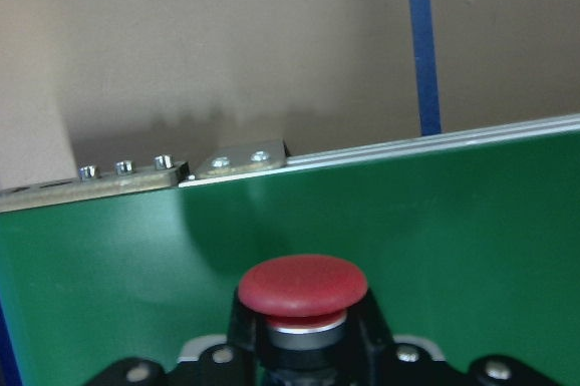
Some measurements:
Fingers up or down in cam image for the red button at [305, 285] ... up
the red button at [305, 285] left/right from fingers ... left by 3 mm
